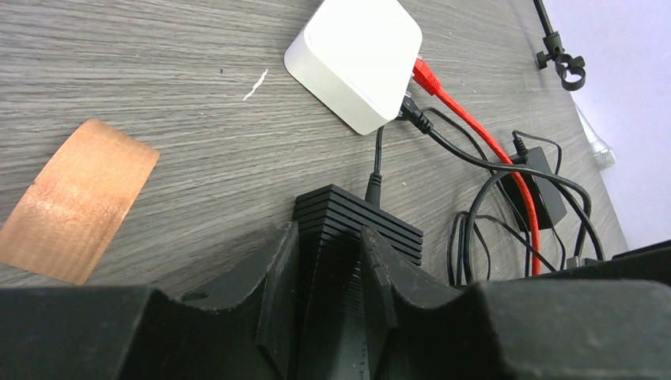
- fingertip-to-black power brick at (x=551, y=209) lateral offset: 0.200 meters right.
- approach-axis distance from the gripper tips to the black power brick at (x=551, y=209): 0.105 meters.
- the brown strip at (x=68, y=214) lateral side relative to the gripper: Left.
